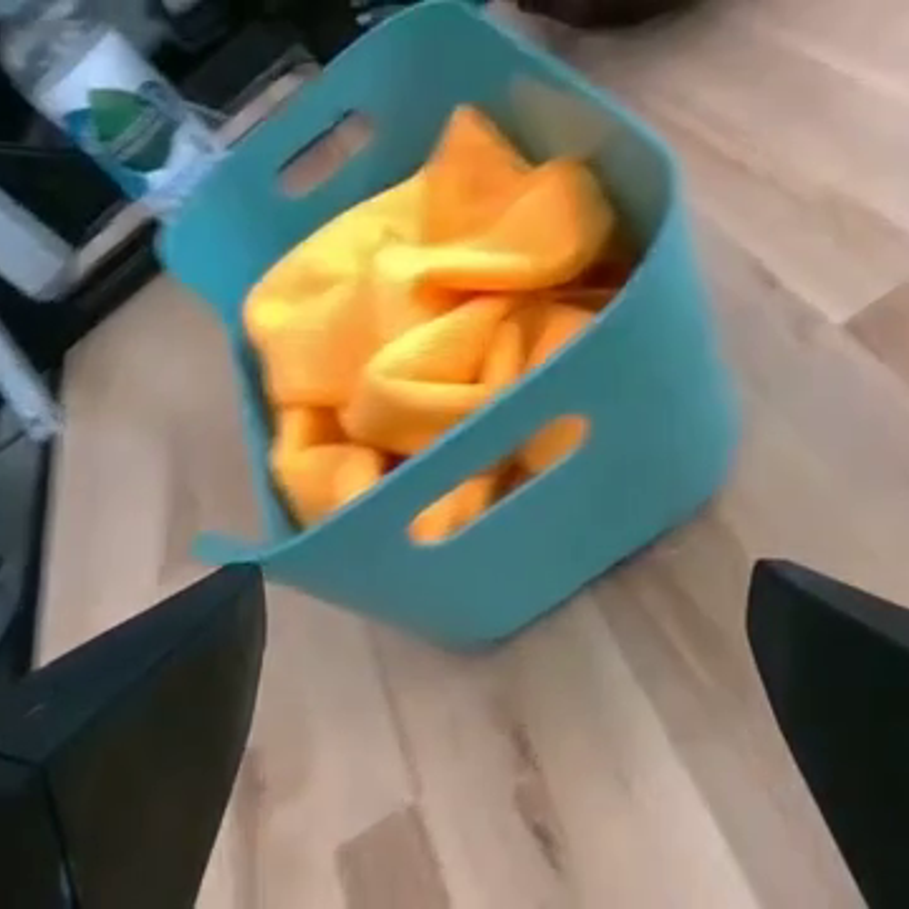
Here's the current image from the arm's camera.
Is my end effector aligned on the teal tub near (x=629, y=380) inside 3 centimeters? Write 1 for yes and 0 for no.
0
